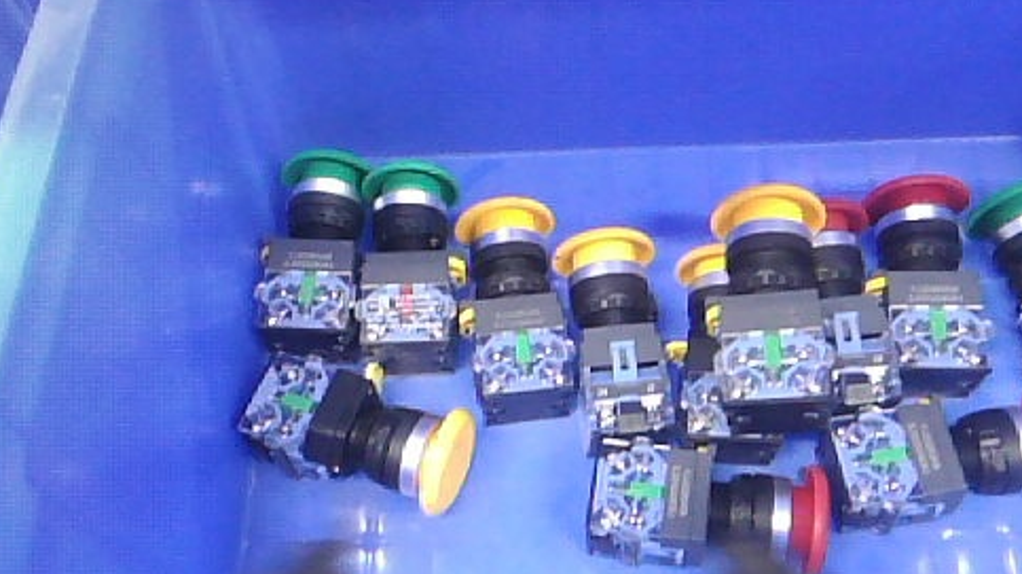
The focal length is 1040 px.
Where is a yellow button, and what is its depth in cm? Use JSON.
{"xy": [449, 450], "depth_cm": 34.6}
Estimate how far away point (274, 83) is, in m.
0.381
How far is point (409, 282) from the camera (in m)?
0.376
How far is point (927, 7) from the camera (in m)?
0.367
